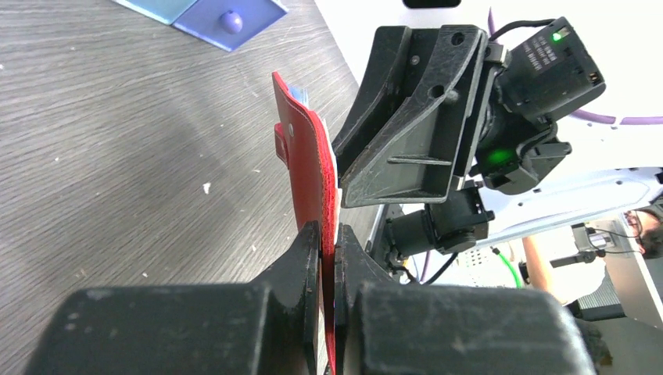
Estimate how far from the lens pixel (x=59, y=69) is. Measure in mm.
197 millimetres
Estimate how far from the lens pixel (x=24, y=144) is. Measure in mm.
169 millimetres
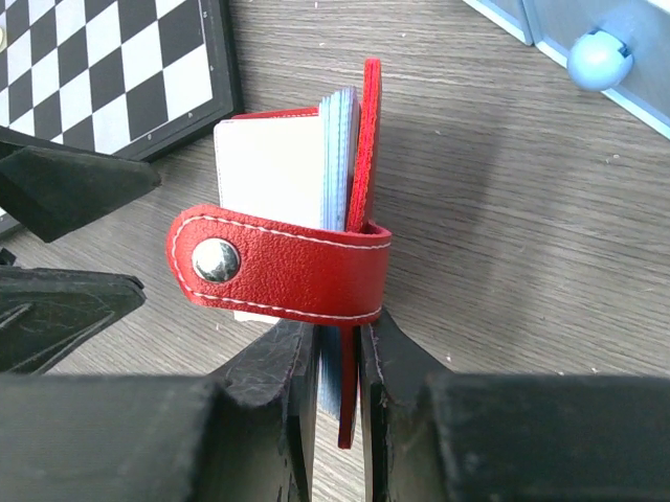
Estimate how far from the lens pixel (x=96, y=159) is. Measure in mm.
232 millimetres
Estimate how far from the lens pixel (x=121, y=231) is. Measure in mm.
317 millimetres
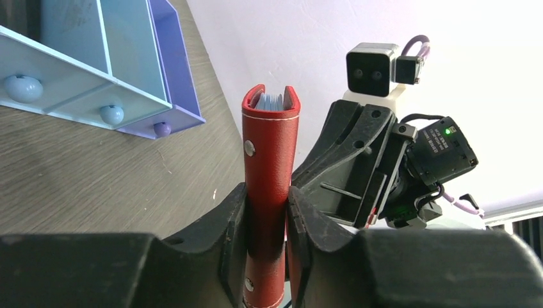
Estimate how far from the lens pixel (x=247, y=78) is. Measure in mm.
719 millimetres
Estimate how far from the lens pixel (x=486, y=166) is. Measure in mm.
752 millimetres
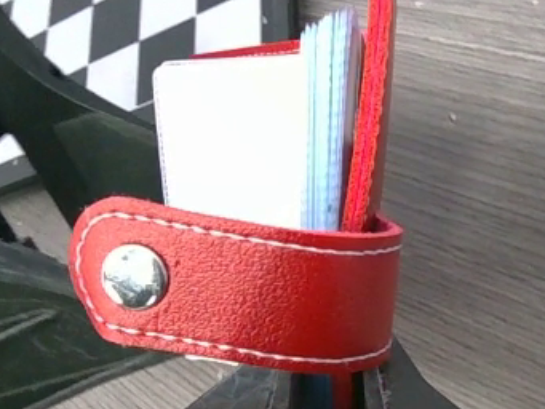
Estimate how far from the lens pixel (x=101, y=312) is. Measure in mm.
101 millimetres
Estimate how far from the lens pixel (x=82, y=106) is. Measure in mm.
259 millimetres
